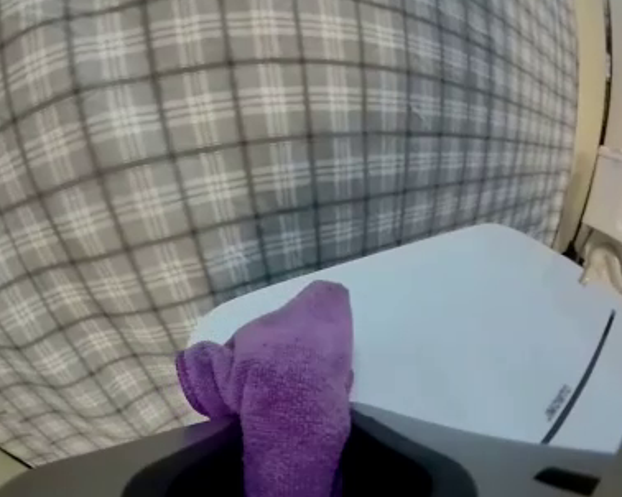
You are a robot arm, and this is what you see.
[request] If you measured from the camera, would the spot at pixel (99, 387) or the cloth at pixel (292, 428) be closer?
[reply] the cloth at pixel (292, 428)
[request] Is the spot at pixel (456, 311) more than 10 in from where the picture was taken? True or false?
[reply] false
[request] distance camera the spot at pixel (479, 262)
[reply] about 8.7 in
